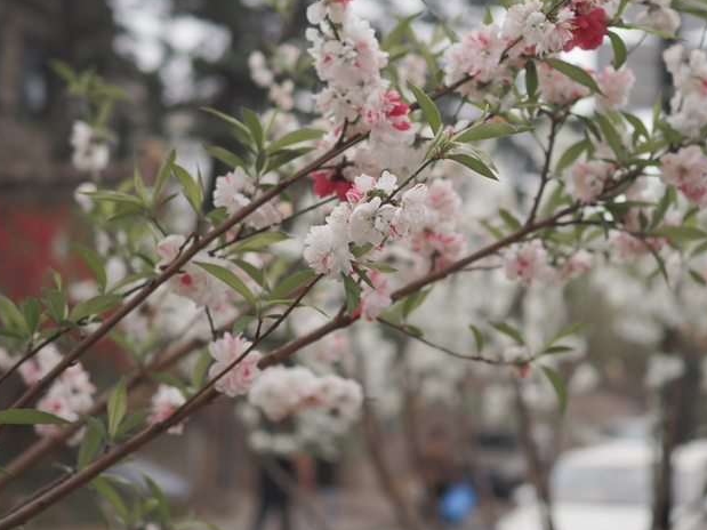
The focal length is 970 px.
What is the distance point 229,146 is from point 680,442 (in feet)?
31.3

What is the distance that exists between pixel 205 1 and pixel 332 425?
375 inches

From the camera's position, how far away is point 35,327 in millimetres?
1994

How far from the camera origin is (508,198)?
25.9 ft

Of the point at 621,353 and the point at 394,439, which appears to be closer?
the point at 394,439

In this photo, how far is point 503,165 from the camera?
16598mm

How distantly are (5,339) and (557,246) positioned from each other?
1.31 metres

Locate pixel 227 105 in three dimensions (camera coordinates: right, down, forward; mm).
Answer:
(-2177, -2766, 16829)

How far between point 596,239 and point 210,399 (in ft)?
3.42

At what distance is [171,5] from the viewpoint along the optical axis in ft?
58.5

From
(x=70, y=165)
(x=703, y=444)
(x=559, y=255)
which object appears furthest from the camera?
(x=70, y=165)

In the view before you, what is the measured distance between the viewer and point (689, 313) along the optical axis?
7.30m

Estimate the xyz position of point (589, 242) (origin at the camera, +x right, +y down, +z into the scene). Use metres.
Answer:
(0.59, -0.06, 2.41)

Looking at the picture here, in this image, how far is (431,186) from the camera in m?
2.14

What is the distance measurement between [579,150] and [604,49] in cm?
57

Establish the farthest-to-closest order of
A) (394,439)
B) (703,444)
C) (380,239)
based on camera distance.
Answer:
(394,439), (703,444), (380,239)

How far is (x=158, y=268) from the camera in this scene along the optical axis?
6.54ft

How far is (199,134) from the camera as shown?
15.3 meters

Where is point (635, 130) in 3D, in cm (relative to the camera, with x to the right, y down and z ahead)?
(59, -28, 200)

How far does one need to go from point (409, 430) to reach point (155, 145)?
13215mm

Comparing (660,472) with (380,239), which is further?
(660,472)

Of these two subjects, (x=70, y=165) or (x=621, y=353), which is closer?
(x=70, y=165)

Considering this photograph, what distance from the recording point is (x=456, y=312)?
8561 mm
